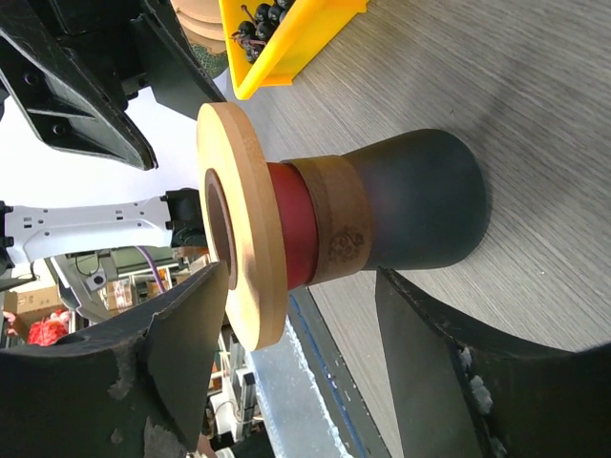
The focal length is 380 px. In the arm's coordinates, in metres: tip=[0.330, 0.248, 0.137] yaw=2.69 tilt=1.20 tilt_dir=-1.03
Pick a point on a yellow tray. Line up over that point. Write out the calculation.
Yellow tray: at (310, 24)
Spot straight below the gripper: (513, 231)
Offset right in the picture ≈ -0.151 m
Offset up in the picture ≈ 0.117 m
Picture right, in the arm's axes = (cos(yaw), sin(yaw)) = (cos(2.69), sin(2.69)) = (-0.900, 0.436)
Picture up, in the arm's axes = (-sin(yaw), cos(yaw)) = (-0.436, -0.900)
Move = offset right * picture right + offset up * picture up = -0.151 * (-0.900, 0.436) + 0.117 * (-0.436, -0.900) = (0.085, -0.171) m
New position = tip + move = (0.330, 0.248) + (0.085, -0.171) = (0.415, 0.077) m
Length of the move = sqrt(0.085^2 + (-0.171)^2) = 0.191 m
Lined up before moving (within 0.02 m)? 0.191 >= 0.02, so no
